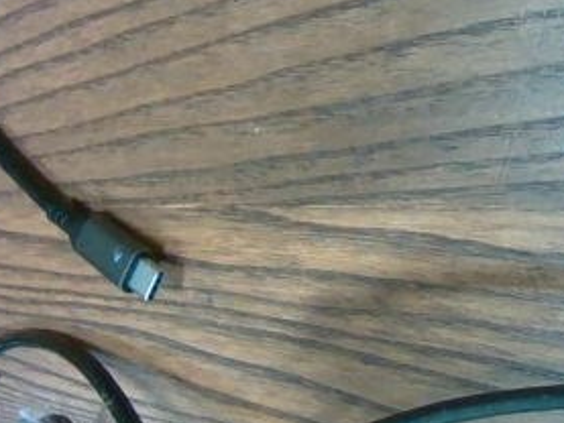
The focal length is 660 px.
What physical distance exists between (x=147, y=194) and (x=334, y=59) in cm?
6.4

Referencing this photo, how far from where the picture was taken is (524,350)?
10.6 cm

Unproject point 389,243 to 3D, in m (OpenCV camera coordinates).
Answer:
(0.020, 0.006, 0.121)

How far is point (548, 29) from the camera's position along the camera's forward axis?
3.69 inches

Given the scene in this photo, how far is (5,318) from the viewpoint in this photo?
221 mm

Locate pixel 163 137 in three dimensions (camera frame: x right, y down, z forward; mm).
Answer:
(-25, -17, 157)

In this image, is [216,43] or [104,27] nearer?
[216,43]

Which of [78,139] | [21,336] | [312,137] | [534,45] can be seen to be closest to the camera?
[534,45]

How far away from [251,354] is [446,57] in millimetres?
80

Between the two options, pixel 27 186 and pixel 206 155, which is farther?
pixel 27 186

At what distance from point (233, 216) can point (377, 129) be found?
43 mm

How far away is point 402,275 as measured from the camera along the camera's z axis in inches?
4.73

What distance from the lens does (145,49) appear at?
15.5 centimetres

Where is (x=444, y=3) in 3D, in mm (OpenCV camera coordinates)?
(26, -34, 105)

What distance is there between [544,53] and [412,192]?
0.110ft

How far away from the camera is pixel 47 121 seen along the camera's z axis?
0.186 meters

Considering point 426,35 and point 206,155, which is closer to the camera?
point 426,35

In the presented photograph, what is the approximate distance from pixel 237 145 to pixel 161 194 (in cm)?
2.8

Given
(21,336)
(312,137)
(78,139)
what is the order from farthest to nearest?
(21,336) → (78,139) → (312,137)

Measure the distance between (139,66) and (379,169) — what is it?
0.067 metres

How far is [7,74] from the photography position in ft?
0.635

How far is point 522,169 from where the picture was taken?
0.100 metres

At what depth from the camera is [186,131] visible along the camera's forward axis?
0.497 ft
